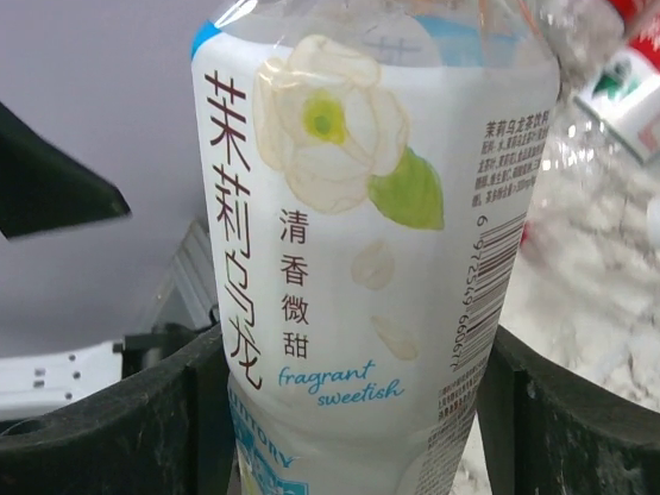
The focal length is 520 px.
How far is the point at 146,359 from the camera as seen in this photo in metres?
0.482

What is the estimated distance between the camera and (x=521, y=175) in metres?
0.081

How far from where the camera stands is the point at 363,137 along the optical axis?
6.9 centimetres

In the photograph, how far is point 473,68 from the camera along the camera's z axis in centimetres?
6.7

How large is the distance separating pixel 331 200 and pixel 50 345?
2.761 ft

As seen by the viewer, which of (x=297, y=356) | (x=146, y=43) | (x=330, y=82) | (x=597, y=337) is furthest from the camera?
(x=146, y=43)

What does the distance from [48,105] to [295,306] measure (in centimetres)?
63.5

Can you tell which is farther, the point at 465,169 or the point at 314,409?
the point at 314,409

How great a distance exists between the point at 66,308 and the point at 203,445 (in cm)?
74.8

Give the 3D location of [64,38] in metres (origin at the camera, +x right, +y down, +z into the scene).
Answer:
(-0.282, -0.224, 0.585)

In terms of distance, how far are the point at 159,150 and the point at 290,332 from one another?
0.666m

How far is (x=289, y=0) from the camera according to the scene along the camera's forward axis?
2.95 inches

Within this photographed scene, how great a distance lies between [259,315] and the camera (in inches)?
3.47

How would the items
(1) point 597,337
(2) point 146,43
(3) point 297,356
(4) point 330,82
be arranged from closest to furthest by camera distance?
(4) point 330,82 → (3) point 297,356 → (1) point 597,337 → (2) point 146,43

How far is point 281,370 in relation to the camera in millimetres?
91

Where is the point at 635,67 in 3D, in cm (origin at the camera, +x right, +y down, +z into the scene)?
(17.9, -10.6, 28.7)

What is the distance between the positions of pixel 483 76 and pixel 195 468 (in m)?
0.089

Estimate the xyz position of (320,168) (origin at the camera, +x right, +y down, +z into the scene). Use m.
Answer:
(-0.001, -0.011, 0.072)

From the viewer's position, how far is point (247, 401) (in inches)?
3.97

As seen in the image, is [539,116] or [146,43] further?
[146,43]

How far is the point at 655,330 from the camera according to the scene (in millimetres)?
302

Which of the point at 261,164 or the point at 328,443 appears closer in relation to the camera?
the point at 261,164

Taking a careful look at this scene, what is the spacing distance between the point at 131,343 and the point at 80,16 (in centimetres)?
35.5
